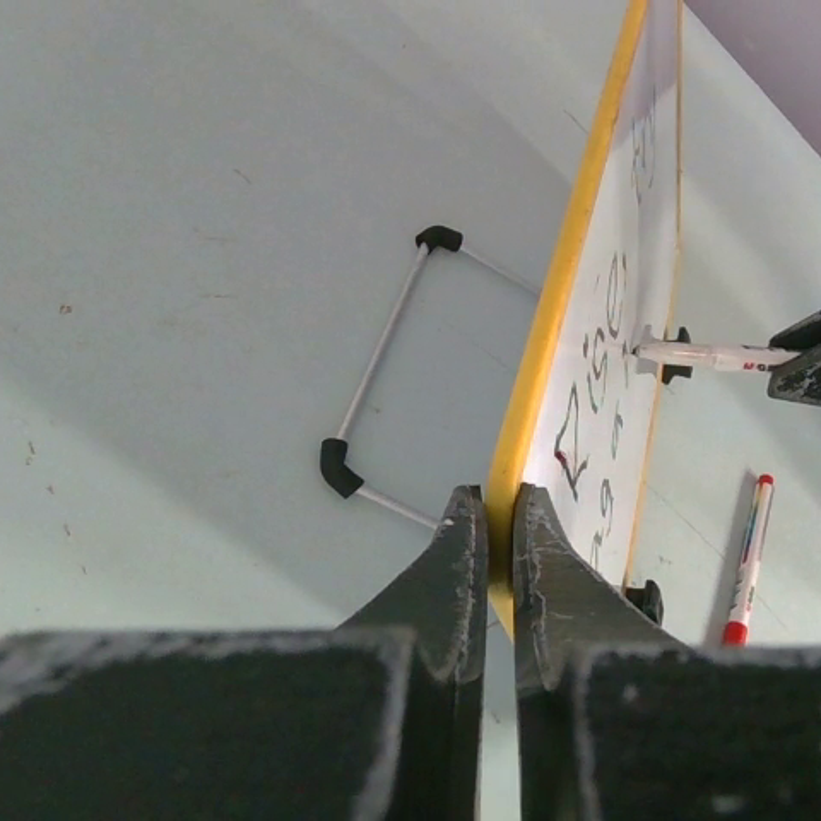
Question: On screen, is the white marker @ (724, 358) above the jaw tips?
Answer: yes

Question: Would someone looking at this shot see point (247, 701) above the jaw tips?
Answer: no

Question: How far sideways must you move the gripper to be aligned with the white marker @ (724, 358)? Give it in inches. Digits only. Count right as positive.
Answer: +3.1

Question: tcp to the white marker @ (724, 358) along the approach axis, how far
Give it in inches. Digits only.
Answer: 4.2

